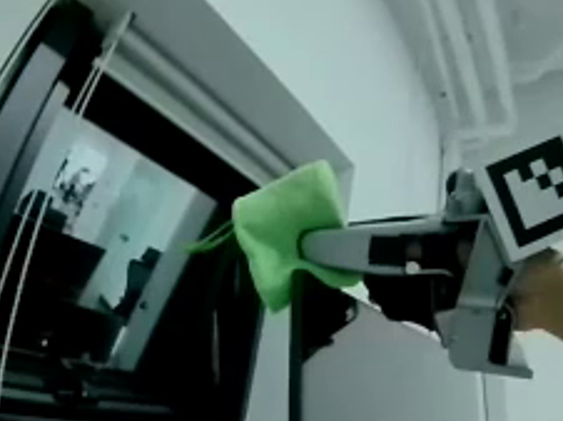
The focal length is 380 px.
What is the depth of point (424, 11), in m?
1.561
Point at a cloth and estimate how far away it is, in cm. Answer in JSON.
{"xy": [300, 203], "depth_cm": 27.0}
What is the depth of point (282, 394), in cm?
102.3
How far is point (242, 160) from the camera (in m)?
1.026
